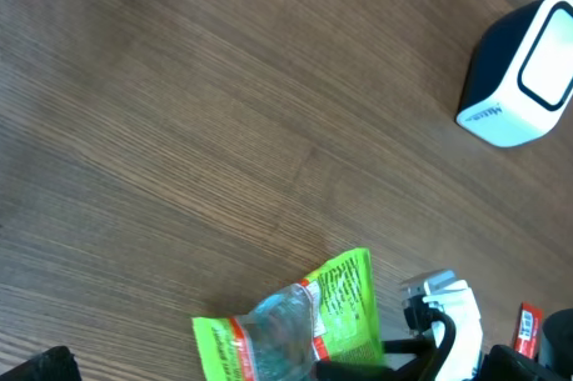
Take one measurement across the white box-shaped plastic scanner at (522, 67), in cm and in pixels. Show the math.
Physical size ≈ 10.4 cm
Edges: (479, 43), (572, 94)
Size in pixels = √((572 − 479)² + (94 − 43)²) = 106 px
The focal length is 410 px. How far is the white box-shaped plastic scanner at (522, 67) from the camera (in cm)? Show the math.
Depth = focal length × physical size / size in pixels = 410 × 10.4 / 106 = 40.2 cm
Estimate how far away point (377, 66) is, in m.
0.39
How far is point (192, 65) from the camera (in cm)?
31.2
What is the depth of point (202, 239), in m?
0.32
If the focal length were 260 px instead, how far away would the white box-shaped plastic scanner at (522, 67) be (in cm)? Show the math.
Depth = focal length × physical size / size in pixels = 260 × 10.4 / 106 = 25.5 cm
